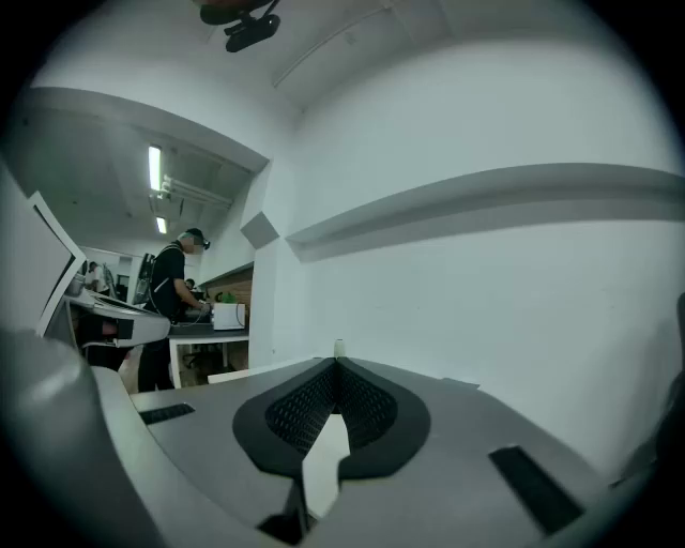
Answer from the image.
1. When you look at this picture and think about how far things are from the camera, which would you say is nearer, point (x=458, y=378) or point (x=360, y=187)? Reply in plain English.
Pretty sure it's point (x=458, y=378).
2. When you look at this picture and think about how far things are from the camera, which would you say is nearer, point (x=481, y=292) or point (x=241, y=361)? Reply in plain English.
Pretty sure it's point (x=481, y=292).
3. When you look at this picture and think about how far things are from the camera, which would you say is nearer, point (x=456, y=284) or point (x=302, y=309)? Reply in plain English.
Pretty sure it's point (x=456, y=284).
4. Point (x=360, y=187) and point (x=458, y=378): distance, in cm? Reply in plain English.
The distance is about 86.2 cm.
